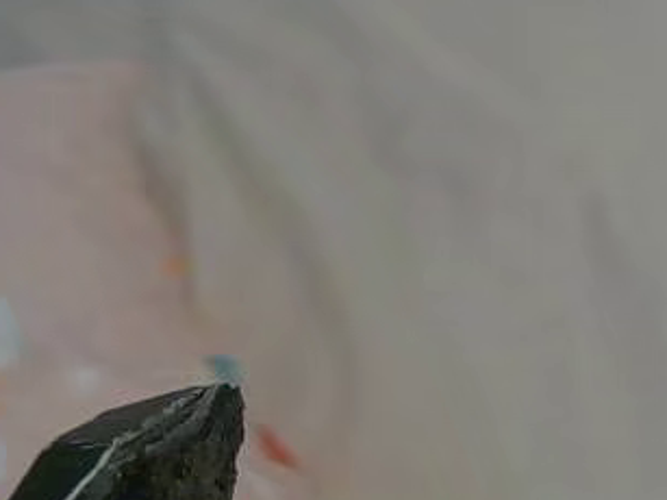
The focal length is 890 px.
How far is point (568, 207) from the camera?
21.86 inches

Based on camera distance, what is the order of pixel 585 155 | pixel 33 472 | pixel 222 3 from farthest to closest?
pixel 222 3 > pixel 585 155 > pixel 33 472

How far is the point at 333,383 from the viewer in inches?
19.41

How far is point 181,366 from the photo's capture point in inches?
13.94

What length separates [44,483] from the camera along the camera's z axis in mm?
76

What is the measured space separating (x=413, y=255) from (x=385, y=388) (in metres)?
0.10

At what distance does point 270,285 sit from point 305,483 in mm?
143

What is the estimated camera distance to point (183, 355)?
0.36 meters

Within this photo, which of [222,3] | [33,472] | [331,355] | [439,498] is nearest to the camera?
[33,472]

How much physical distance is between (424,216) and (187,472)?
1.603 ft

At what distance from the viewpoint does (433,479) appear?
1.446 ft

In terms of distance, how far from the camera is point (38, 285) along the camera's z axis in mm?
382

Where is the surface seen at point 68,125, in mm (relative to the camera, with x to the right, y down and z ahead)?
(-150, -69, 525)

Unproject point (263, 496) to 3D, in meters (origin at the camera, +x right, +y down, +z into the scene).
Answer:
(-0.029, 0.102, 0.363)

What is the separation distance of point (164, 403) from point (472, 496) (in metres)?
0.36

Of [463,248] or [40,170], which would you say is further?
[463,248]

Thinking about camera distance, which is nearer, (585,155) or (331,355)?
(331,355)

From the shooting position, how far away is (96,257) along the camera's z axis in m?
0.40

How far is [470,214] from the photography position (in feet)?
1.86

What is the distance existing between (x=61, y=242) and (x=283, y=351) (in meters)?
0.15

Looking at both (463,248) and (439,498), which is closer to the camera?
(439,498)

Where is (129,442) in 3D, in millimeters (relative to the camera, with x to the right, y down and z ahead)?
(-19, 18, 82)

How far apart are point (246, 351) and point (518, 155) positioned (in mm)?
227
